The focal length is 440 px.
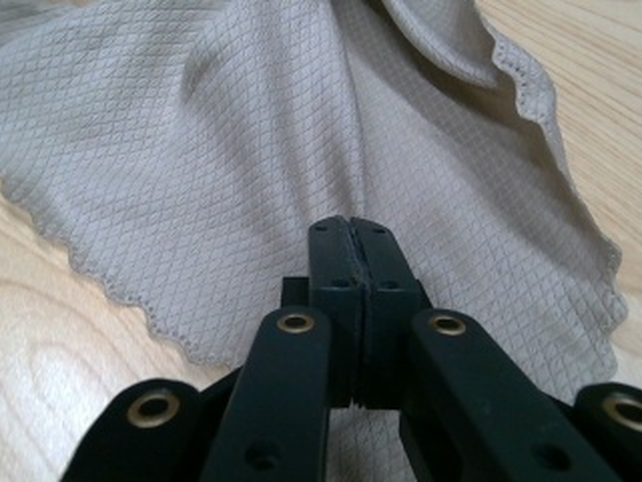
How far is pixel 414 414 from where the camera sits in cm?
7.2

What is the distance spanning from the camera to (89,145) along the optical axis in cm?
11.8

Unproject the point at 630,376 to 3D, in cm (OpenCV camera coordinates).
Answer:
(7.4, 3.3, 10.6)

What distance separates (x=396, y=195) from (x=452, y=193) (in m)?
0.015

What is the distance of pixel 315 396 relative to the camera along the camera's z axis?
5.6 centimetres

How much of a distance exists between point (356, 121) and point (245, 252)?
1.81 inches

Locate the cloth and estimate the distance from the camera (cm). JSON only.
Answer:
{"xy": [217, 131], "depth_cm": 11.6}

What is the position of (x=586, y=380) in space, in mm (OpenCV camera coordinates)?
(54, 29, 90)

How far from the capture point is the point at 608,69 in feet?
0.490

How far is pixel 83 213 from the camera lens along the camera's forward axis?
10.3cm

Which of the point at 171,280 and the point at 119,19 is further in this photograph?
the point at 119,19

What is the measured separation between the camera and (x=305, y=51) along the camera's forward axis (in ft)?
0.396

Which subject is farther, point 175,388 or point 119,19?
point 119,19

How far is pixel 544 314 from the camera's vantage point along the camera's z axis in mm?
97

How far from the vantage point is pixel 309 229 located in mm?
95

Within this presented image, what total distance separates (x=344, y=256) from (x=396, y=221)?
28mm

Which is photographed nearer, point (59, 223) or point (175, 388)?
point (175, 388)
